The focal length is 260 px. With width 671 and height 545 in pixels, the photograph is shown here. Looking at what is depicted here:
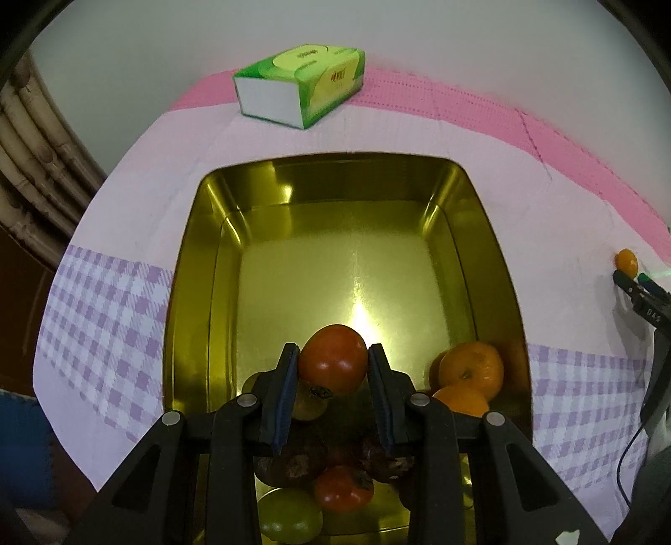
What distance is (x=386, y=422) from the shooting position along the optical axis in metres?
0.070

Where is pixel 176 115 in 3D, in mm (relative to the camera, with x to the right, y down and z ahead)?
(-234, -252, 269)

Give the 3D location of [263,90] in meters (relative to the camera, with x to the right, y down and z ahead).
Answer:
(-0.072, -0.198, 0.201)

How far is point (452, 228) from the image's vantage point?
0.563ft

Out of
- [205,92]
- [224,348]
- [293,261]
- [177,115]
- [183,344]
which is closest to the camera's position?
[183,344]

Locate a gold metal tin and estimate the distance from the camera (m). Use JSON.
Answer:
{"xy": [336, 180], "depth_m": 0.166}

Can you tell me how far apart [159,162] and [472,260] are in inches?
12.87

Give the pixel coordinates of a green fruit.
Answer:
[289, 517]

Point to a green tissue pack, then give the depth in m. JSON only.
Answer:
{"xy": [300, 83], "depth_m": 0.181}

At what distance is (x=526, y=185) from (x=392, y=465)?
0.287m

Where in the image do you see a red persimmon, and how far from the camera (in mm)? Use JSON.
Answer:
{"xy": [334, 359], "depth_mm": 100}

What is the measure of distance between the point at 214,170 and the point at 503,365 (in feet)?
0.684

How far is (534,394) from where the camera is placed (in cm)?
13.1

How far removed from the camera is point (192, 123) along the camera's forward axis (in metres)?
0.252

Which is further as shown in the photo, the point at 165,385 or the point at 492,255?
the point at 492,255

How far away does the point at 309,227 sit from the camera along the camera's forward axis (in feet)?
0.586

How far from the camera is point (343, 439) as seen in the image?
0.418 feet

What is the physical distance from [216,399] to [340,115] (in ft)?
0.953

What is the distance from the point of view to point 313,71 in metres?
0.184

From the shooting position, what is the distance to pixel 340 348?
103mm

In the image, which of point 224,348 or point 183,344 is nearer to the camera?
point 183,344
